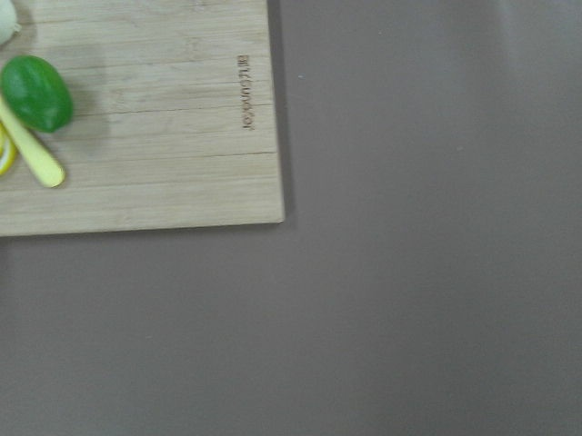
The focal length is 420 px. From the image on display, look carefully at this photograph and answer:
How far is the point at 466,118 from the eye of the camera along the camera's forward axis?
390 millimetres

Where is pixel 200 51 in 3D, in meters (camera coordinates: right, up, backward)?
(-0.084, 0.156, -0.390)

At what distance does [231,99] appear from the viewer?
1.268 ft

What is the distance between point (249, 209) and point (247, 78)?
0.120 meters

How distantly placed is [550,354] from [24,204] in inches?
19.59

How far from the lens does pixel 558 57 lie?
390 mm

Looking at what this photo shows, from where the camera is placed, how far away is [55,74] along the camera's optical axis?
14.26 inches

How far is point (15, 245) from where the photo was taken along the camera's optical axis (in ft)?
1.315

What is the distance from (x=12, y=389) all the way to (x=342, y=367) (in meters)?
0.310

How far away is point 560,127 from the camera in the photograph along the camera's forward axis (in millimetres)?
386

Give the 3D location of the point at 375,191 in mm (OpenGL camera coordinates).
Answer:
(77, 27, -390)

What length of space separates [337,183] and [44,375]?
32.8cm

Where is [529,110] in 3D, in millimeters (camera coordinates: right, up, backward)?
(219, 102, -388)

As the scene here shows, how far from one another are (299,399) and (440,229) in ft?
0.659

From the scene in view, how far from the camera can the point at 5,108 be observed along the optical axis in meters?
0.385

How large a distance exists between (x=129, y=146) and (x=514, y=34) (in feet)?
1.218

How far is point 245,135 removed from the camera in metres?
0.384

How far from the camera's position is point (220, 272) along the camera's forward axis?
0.393 meters
